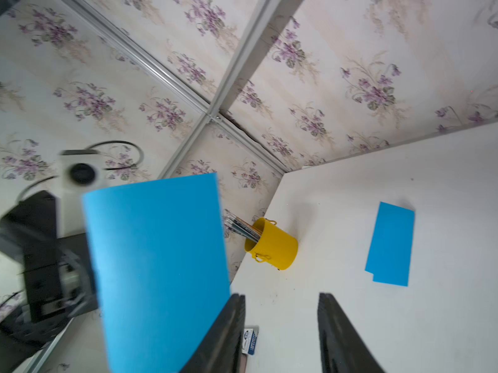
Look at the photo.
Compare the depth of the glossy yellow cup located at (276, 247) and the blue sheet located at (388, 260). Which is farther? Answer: the glossy yellow cup
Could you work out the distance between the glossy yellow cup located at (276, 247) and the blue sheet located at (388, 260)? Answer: 27.0 cm
